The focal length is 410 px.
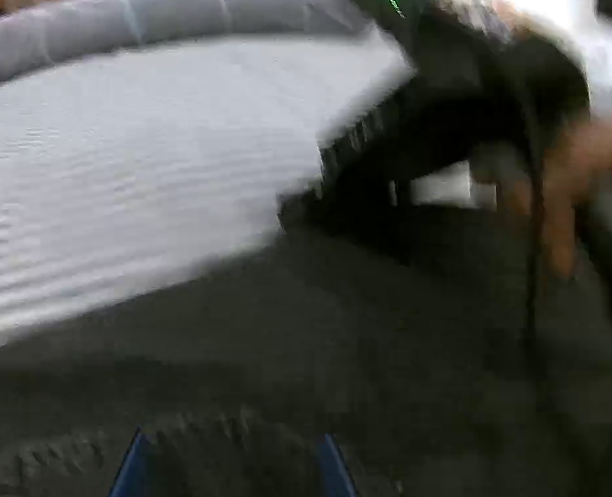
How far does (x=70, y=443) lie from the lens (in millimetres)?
116

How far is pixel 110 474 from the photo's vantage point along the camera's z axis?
80 millimetres

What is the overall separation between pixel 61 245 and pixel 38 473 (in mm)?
147

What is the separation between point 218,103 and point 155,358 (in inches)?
13.45

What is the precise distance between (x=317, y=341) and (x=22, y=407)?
13.0 centimetres

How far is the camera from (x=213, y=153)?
0.316 meters

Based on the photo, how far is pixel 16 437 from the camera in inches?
4.41

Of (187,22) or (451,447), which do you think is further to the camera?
(187,22)

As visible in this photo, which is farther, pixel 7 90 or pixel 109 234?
pixel 7 90

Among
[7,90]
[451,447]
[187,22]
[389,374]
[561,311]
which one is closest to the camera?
[451,447]

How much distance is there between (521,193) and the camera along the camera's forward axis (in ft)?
0.563

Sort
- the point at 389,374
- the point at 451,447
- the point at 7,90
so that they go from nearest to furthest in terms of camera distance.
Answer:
the point at 451,447, the point at 389,374, the point at 7,90

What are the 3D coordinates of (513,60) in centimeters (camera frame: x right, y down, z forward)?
(8.5, -7.8, 13.5)

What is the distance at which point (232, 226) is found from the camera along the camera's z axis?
0.239 meters

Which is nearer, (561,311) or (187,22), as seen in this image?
(561,311)

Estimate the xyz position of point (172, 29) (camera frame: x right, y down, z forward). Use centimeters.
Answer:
(-26.2, -50.0, 76.7)

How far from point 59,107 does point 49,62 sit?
395mm

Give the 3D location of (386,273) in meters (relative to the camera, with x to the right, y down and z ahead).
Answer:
(0.043, 0.012, 0.213)

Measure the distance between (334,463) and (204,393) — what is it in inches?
2.59

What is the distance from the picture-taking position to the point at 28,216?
234 millimetres

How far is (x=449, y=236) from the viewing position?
247 millimetres

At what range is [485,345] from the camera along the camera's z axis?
186 millimetres

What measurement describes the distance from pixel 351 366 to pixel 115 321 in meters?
0.106
